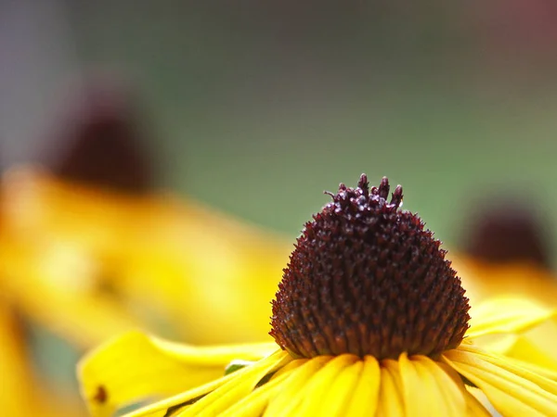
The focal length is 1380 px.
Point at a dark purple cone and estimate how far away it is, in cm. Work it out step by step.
Location: (369, 284)
Edges: (285, 272), (467, 298)
Apparent size = sqrt((467 - 285)^2 + (298 - 272)^2) = 184 px
Real size ≈ 1.7 cm
Depth = focal length * real size / apparent size = 1380 * 1.7 / 184 = 12.8 cm
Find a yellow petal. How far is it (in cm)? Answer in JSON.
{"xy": [506, 316], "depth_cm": 14.3}
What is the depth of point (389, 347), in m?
0.125
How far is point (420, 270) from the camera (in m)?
0.127
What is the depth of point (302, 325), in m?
0.126
